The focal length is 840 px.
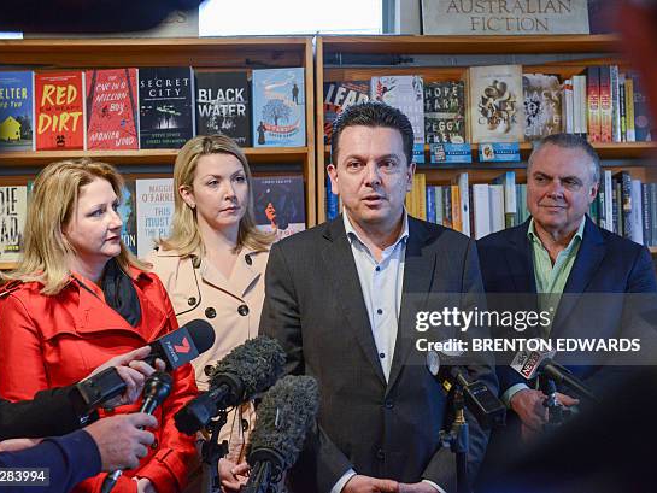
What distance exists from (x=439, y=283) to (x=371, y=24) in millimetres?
1496

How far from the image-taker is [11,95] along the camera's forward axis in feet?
9.91

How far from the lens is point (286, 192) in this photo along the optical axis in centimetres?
301

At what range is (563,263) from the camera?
7.44ft

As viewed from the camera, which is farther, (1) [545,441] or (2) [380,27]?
(2) [380,27]

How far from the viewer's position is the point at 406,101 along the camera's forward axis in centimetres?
305

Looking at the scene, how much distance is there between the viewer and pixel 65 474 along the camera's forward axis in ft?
3.76

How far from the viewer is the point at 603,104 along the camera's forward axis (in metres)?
3.07

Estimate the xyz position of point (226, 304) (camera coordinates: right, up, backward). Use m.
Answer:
(-0.28, -0.16, -2.27)

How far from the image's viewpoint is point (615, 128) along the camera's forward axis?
3049 mm

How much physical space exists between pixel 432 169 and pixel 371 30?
1.85ft

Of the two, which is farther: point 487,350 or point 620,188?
point 620,188

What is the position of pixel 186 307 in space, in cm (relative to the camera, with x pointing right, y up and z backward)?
(-38, -16, -226)

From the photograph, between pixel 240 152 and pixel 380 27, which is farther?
pixel 380 27

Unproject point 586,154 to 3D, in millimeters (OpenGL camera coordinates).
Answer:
(746, 265, -2428)

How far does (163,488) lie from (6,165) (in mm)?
1723

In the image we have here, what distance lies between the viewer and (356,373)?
1.87m

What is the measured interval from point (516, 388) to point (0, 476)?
1.28 metres

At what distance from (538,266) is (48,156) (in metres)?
1.72

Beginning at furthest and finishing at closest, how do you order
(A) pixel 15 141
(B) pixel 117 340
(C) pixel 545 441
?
(A) pixel 15 141
(B) pixel 117 340
(C) pixel 545 441

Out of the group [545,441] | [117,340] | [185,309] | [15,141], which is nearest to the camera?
[545,441]

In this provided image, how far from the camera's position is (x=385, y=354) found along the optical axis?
190cm

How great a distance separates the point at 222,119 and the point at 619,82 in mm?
1447
